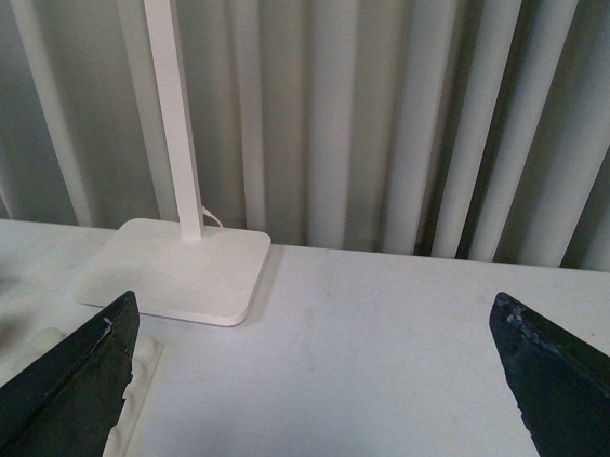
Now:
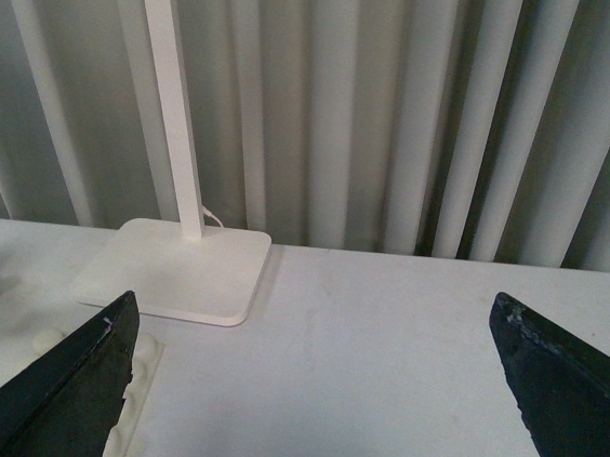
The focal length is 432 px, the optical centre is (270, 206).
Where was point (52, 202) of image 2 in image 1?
[52, 202]
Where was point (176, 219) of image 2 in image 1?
[176, 219]
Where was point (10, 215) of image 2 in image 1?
[9, 215]
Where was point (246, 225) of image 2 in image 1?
[245, 225]
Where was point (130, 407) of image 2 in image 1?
[130, 407]
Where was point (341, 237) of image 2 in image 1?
[340, 236]
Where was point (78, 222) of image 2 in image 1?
[77, 222]
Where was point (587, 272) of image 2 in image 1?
[587, 272]
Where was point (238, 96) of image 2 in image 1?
[237, 96]
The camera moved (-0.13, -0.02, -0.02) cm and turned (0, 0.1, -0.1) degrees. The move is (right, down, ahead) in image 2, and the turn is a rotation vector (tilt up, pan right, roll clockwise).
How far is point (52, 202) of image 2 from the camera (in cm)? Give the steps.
Match in image 1: (52, 202)
Lens distortion: small
Without the rotation = (52, 202) rotated by (0, -0.1, 0.1) degrees = (51, 202)
Disparity in x = 51 - 52 = -1 px, too small to triangulate
Estimated depth ≈ 69.4 cm
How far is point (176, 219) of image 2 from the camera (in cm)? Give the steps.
Match in image 1: (176, 219)
Lens distortion: small
Without the rotation = (176, 219) rotated by (0, -0.1, 0.1) degrees = (175, 219)
Disparity in x = 175 - 176 = -1 px, too small to triangulate
Estimated depth ≈ 63.7 cm
